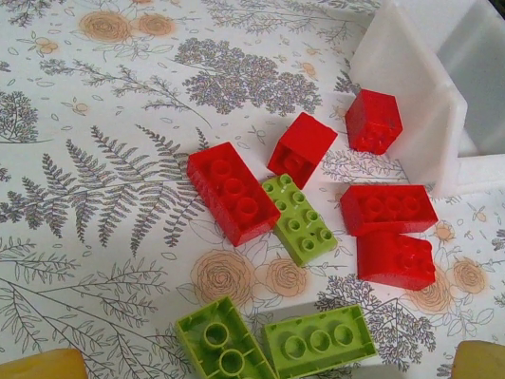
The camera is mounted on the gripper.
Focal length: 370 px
**Quick check: does the lime green lego seen at (x=301, y=230) need to move right to match the stationary gripper's horizontal position?**
no

**To get the lime green brick seen at (x=308, y=346) to the lime green lego seen at (x=301, y=230), which way does it have to go in the frame: down or up?**
up

**Name the horizontal side of the gripper, as seen in the picture, where the lime green brick seen at (x=308, y=346) is.**
right

